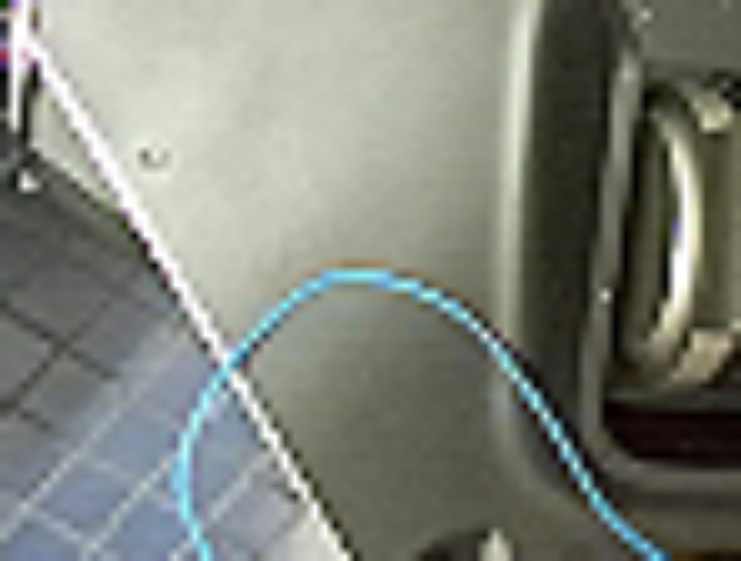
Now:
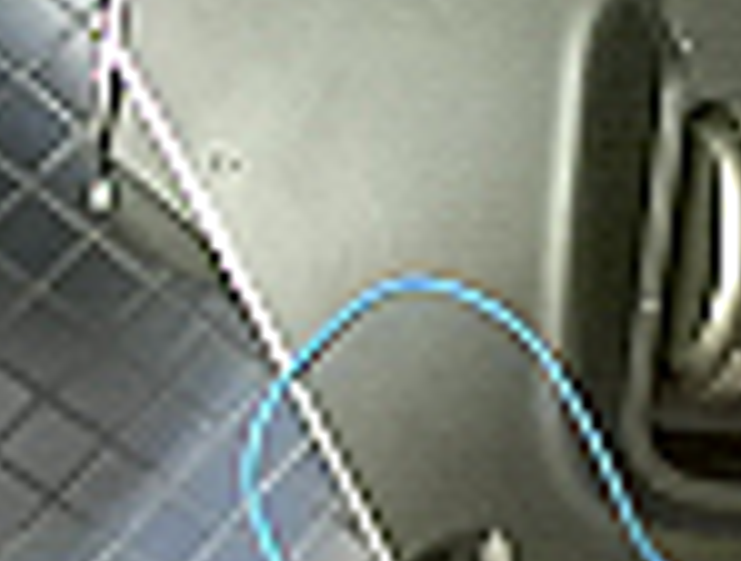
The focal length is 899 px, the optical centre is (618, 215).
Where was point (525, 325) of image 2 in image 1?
[473, 316]
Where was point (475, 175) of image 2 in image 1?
[420, 161]
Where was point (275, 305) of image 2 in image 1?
[212, 302]
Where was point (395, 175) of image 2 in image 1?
[336, 163]
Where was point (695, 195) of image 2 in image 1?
[647, 179]
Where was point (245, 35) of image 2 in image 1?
[170, 18]
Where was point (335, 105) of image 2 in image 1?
[270, 91]
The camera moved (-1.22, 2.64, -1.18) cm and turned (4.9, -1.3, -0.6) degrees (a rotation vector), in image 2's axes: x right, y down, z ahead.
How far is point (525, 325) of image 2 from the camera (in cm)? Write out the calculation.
In image 1: (473, 316)
Lens distortion: small
With the camera's turn undone = (473, 316) rotated by (-4.9, 1.3, 0.6) degrees = (491, 393)
Disparity in y = 393 − 325 = 68 px
Pixels from centre = 393 − 215 = 178 px
Depth = (focal length × move down − pixels from centre × move ahead) / disparity = (899 × 2.64 − 178 × (-1.18)) / 68 = (2373.36 − (-210.04)) / 68 = 2583.4 / 68 = 38.0 cm
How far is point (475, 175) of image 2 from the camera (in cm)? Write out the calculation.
In image 1: (420, 161)
Lens distortion: small
With the camera's turn undone = (420, 161) rotated by (-4.9, 1.3, 0.6) degrees = (442, 236)
Disparity in y = 236 − 175 = 61 px
Pixels from centre = 236 − 215 = 21 px
Depth = (focal length × move down − pixels from centre × move ahead) / disparity = (899 × 2.64 − 21 × (-1.18)) / 61 = (2373.36 − (-24.78)) / 61 = 2398.14 / 61 = 39.3 cm
